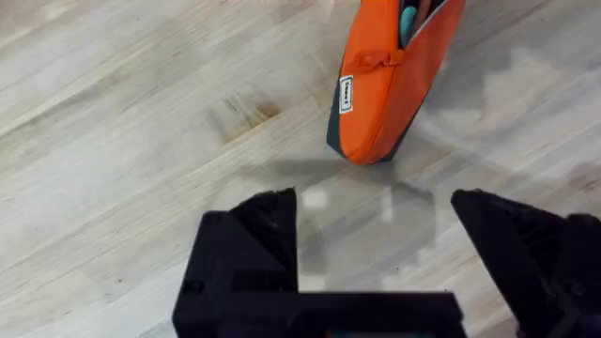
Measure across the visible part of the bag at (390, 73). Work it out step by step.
Actual size ≈ 9.4 cm
Edge pixels: (343, 55), (429, 89)
Size in pixels = √((429 − 343)² + (89 − 55)²) = 92 px
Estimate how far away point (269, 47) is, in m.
0.394
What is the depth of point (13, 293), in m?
0.380
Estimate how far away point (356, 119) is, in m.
0.332
